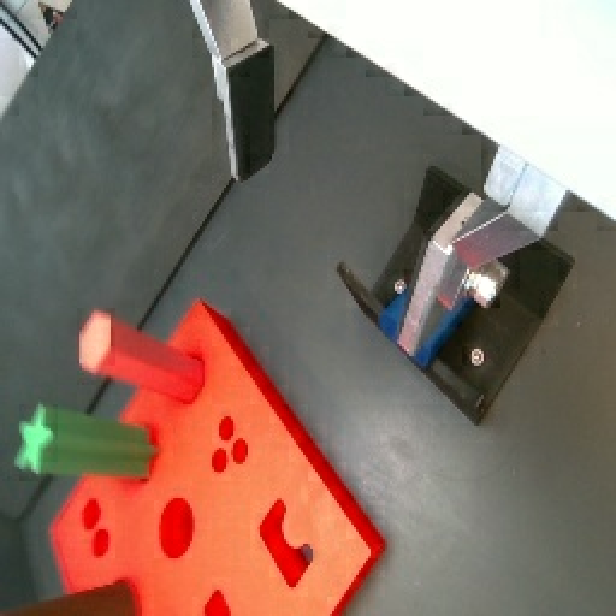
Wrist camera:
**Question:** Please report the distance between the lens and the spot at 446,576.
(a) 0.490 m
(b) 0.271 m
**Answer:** b

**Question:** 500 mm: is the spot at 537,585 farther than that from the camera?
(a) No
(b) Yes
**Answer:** a

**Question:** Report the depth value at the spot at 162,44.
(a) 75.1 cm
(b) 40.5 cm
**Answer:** b

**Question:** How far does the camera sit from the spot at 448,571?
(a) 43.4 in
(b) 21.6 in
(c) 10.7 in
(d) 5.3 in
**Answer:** c

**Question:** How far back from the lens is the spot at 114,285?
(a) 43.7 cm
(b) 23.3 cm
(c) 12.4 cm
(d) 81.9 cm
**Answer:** a

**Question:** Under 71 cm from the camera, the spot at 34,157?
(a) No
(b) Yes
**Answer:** b

